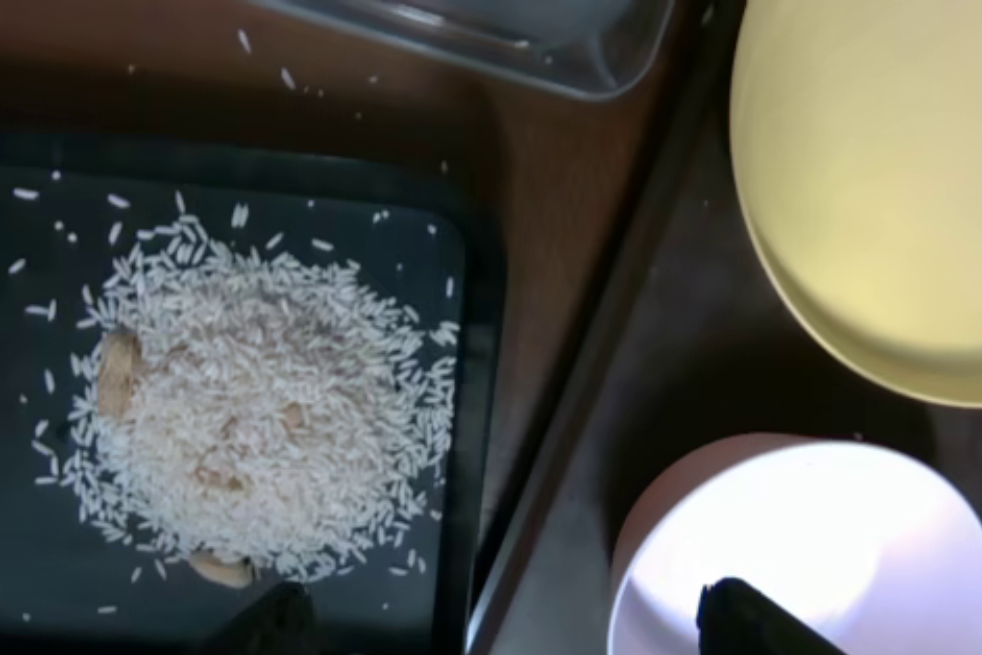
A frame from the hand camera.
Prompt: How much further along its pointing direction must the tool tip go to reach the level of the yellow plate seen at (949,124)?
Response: 15.9 centimeters

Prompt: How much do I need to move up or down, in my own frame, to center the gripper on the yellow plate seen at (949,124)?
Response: up 5.0 centimeters

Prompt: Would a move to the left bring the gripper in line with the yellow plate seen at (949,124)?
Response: no

